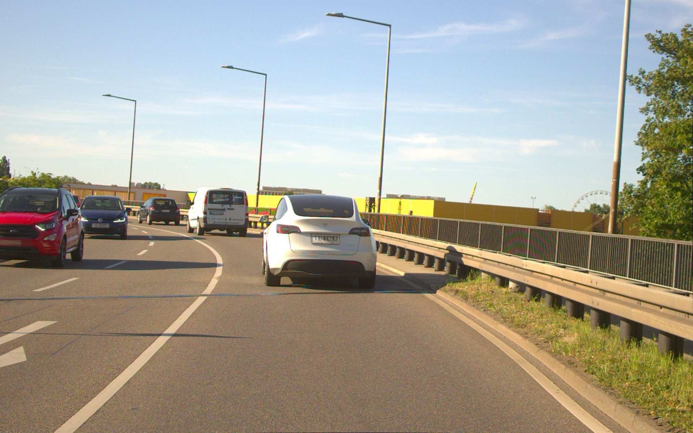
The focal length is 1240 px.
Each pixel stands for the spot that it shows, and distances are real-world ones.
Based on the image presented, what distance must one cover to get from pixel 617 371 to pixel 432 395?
1501 mm

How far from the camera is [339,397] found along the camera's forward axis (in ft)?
31.7

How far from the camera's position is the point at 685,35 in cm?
2512

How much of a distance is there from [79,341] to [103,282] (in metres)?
8.57

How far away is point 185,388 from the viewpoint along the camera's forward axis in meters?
9.98

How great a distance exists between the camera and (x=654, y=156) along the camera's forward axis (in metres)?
25.1

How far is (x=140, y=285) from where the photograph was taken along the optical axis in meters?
20.6

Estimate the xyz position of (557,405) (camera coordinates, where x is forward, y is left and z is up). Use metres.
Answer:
(9.44, -1.63, -1.47)

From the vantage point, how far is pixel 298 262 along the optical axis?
2011 centimetres

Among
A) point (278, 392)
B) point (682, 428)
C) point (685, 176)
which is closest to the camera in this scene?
point (682, 428)

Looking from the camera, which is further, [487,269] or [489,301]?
[487,269]

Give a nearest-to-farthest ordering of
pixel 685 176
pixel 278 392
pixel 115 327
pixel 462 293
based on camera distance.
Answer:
pixel 278 392
pixel 115 327
pixel 462 293
pixel 685 176

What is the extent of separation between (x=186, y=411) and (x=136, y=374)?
200 centimetres

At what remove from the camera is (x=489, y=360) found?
39.5 feet

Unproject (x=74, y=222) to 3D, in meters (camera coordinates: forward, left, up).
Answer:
(25.94, 5.67, -0.21)

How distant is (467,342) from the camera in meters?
13.6

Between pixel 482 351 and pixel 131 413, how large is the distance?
16.2 ft

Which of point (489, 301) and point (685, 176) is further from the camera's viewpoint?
point (685, 176)

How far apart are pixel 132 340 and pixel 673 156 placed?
46.4 ft

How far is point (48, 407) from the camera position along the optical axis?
29.4 feet

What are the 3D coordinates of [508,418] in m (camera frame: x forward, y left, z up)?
(8.87, -1.18, -1.47)

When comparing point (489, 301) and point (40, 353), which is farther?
point (489, 301)

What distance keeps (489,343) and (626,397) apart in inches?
182
